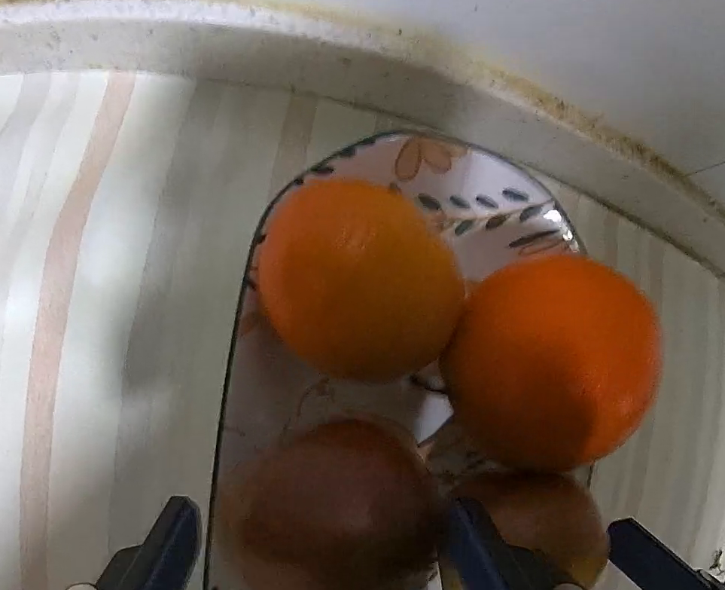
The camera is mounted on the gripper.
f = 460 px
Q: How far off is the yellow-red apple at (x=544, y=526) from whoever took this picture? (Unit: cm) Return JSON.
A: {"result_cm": 12.4}
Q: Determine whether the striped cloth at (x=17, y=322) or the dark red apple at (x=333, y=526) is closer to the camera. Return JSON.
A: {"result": "dark red apple"}
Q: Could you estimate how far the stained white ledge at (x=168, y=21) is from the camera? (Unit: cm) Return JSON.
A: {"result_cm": 14.4}
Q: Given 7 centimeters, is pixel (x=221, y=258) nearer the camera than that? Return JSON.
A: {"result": false}
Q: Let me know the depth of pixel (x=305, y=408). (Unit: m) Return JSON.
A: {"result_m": 0.163}
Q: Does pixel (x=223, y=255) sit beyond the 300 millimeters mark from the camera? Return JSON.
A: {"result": false}
